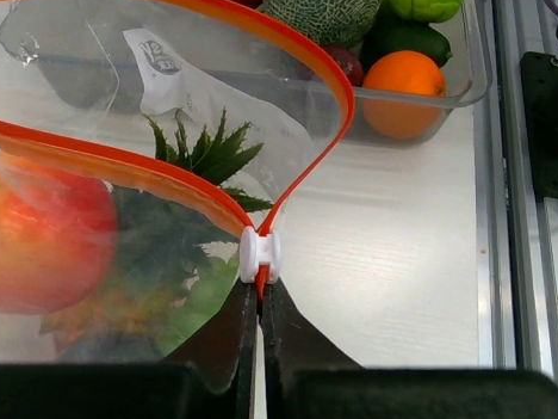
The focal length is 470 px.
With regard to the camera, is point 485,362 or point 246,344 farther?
point 485,362

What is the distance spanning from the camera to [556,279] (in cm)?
38.2

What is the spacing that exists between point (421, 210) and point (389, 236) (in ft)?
0.140

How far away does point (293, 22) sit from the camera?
0.452 metres

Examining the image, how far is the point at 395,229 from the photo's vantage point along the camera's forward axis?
1.329ft

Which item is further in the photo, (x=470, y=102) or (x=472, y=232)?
(x=472, y=232)

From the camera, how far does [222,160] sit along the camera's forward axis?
0.195 meters

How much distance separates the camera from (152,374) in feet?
0.108

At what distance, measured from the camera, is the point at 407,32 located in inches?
17.88

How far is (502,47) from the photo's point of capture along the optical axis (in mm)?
558

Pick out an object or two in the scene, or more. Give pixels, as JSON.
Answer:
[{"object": "small white slider", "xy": [259, 254]}]

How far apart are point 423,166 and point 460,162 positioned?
0.037 m

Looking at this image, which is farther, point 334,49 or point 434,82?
point 334,49

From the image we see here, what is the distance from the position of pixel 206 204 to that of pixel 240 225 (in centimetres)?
1.1

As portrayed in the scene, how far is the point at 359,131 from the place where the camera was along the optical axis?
0.444m

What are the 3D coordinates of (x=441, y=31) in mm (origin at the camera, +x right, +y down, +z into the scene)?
(161, -176, 468)

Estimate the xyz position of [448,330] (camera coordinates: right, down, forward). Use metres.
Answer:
(0.131, 0.093, 0.356)

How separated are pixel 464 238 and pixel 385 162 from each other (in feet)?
0.329
